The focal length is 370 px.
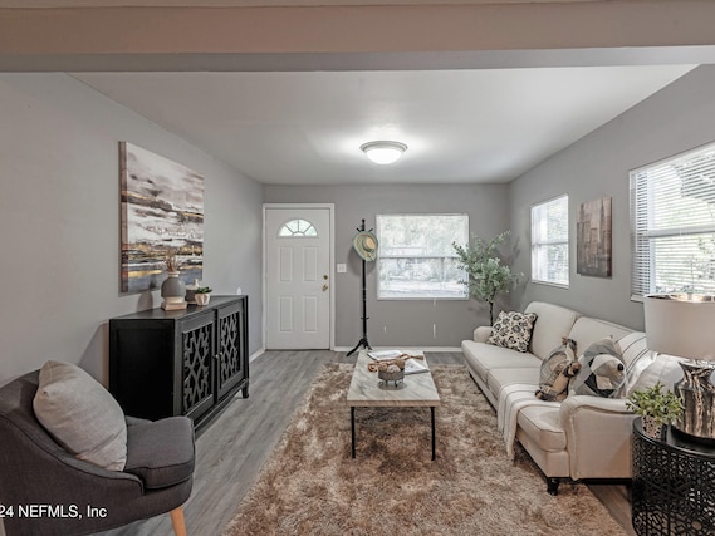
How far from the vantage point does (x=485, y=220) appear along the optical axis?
5.31m

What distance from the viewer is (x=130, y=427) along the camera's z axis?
6.71 feet

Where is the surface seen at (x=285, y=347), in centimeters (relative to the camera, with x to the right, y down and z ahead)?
(-105, 117, 550)

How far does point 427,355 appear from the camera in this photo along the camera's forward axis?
5091 mm

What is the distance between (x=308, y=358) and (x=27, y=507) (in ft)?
11.9

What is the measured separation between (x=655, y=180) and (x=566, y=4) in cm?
166

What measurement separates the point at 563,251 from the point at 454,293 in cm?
180

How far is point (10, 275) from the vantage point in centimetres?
189

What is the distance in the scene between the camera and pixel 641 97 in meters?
2.46

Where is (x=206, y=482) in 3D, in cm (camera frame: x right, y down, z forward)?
(-93, 133, 231)

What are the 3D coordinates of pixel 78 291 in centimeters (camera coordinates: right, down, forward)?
(-170, 15, 230)

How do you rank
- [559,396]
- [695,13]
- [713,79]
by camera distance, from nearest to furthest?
1. [695,13]
2. [713,79]
3. [559,396]

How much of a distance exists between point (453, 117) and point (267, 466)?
9.24ft

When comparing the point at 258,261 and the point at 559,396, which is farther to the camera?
the point at 258,261

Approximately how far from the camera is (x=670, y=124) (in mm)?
2295

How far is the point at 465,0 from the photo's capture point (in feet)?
4.88

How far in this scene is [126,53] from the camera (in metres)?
1.58

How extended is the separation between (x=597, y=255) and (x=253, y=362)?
415 cm

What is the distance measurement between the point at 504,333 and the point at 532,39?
299 centimetres

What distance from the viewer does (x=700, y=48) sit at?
1454mm

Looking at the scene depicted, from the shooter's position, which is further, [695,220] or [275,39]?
[695,220]

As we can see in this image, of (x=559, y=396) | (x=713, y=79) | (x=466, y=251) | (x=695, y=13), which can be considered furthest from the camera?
(x=466, y=251)

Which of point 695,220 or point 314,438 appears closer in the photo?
point 695,220
